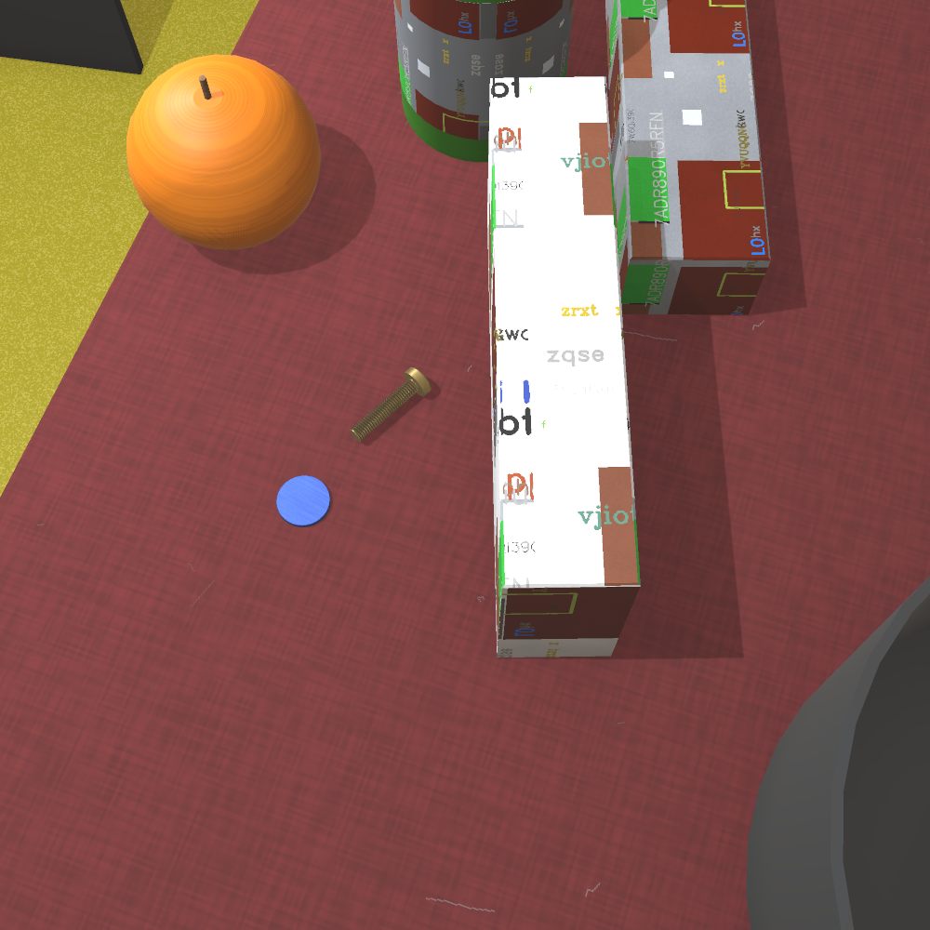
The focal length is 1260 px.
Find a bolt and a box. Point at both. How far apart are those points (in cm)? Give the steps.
Bolt: at (392, 403), depth ≈ 46.4 cm
Box: at (557, 373), depth ≈ 38.3 cm
Offset in the image plane ≈ 5.5 cm
Depth offset = 46.4 − 38.3 = 8.1 cm
Total distance = √(offset in the image plane² + depth offset²) = √(5.5² + 8.1²) = 9.8 cm
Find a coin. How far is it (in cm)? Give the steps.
Location: (303, 501)
Edges: (276, 501), (330, 501)
Apparent size = 330 − 276 = 54 px
True size ≈ 2.0 cm
Depth = focal length × true size / apparent size = 1260 × 2.0 / 54 = 46.7 cm
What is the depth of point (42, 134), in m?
1.566
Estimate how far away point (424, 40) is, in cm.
45.9
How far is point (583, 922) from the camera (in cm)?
40.3
